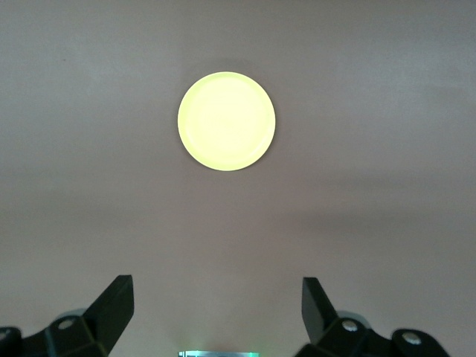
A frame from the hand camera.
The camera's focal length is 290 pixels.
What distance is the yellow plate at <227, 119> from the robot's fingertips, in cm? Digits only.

43.4

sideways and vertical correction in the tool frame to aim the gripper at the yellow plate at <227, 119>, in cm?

left by 1.0, up by 13.0

